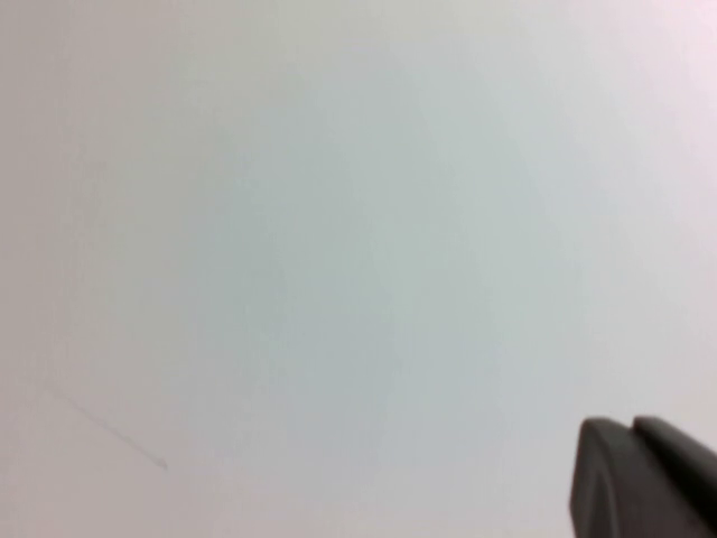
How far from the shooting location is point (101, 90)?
1.385 feet

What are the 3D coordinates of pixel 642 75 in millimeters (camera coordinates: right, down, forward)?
(178, -122, 414)

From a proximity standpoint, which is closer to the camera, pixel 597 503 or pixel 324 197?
pixel 597 503

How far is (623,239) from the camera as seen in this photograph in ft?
1.362

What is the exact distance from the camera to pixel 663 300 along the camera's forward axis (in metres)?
0.414

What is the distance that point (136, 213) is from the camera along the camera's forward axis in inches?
16.69

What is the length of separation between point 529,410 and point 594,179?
0.147 m

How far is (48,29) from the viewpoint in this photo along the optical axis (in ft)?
1.380

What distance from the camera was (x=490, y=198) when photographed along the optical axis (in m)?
0.418

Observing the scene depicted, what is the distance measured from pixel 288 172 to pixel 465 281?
12.9 centimetres

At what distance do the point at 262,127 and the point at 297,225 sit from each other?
0.213ft

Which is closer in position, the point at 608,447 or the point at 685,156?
the point at 608,447

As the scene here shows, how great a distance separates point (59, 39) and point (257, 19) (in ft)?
0.401

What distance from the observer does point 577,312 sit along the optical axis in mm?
415

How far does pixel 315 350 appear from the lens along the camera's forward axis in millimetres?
421

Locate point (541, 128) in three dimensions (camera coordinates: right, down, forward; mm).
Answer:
(118, -91, 417)

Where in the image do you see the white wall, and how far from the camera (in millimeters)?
(335, 223), 421 millimeters
